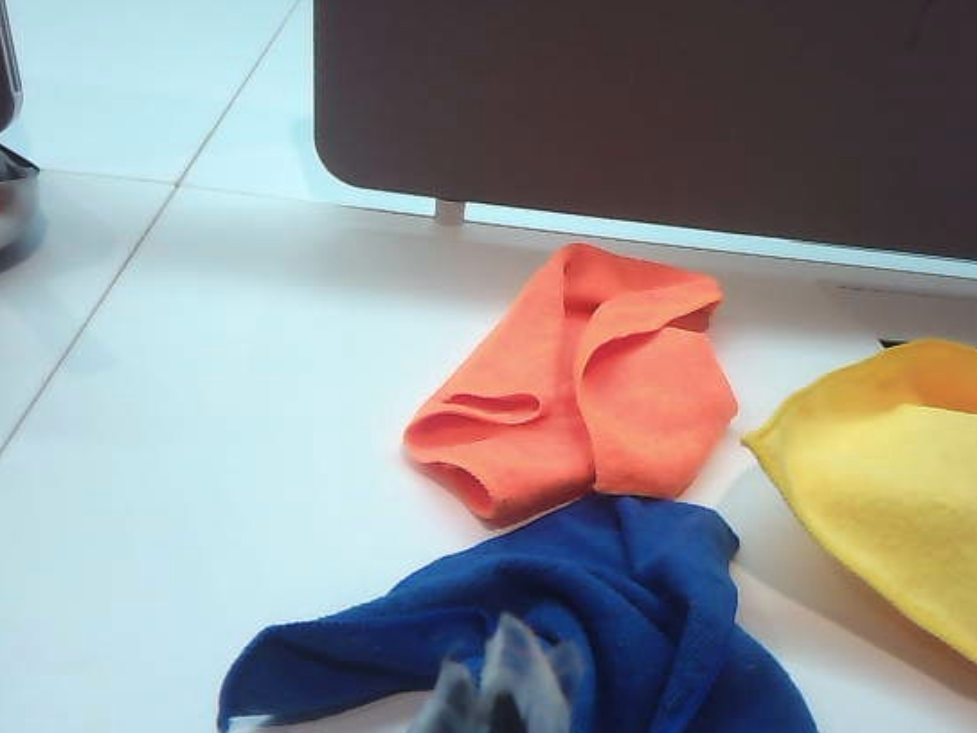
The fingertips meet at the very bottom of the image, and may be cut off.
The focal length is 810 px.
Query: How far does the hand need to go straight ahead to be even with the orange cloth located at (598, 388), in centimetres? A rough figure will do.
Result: approximately 33 cm
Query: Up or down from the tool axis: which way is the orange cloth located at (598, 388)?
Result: down
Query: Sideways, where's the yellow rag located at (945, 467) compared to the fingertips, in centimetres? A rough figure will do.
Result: right: 19 cm
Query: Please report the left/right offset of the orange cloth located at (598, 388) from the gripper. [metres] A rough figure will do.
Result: right: 0.03 m
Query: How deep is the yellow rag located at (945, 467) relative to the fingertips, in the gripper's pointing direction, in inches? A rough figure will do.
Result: approximately 10 in
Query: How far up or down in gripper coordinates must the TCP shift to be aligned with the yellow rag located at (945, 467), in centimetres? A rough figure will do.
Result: down: 14 cm
